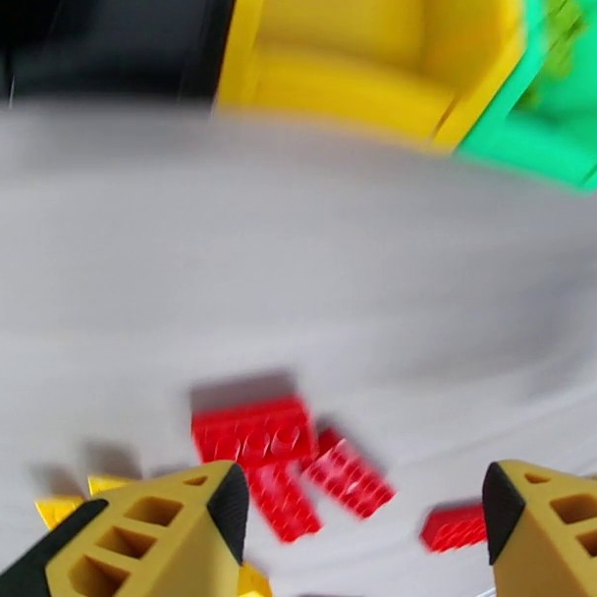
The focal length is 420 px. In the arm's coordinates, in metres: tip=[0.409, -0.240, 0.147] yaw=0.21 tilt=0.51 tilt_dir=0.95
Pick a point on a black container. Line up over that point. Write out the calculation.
Black container: pixel (158, 48)
Going straight down, the gripper lands at: (258, 349)
Offset right in the picture ≈ -0.052 m
Offset up in the picture ≈ 0.137 m
Picture right, in the arm's axes = (cos(yaw), sin(yaw)) = (cos(0.21), sin(0.21)) = (0.978, 0.208)
Picture up, in the arm's axes = (-sin(yaw), cos(yaw)) = (-0.208, 0.978)
Move = offset right × picture right + offset up × picture up = -0.052 × (0.978, 0.208) + 0.137 × (-0.208, 0.978) = (-0.079, 0.123) m
Target = tip + move = (0.409, -0.240) + (-0.079, 0.123) = (0.330, -0.117) m
Length of the move = √((-0.079)² + 0.123²) = 0.146 m
Lined up before moving (within 0.02 m)? 0.146 ≥ 0.02, so no
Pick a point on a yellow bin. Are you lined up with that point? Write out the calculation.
Yellow bin: pixel (408, 71)
Going straight down, the gripper lands at: (258, 349)
Offset right in the picture ≈ 0.081 m
Offset up in the picture ≈ 0.155 m
Picture right, in the arm's axes = (cos(yaw), sin(yaw)) = (cos(0.21), sin(0.21)) = (0.978, 0.208)
Picture up, in the arm's axes = (-sin(yaw), cos(yaw)) = (-0.208, 0.978)
Move = offset right × picture right + offset up × picture up = 0.081 × (0.978, 0.208) + 0.155 × (-0.208, 0.978) = (0.047, 0.168) m
Target = tip + move = (0.409, -0.240) + (0.047, 0.168) = (0.456, -0.072) m
Length of the move = √(0.047² + 0.168²) = 0.174 m
Lined up (within 0.02 m)? 0.174 ≥ 0.02, so no
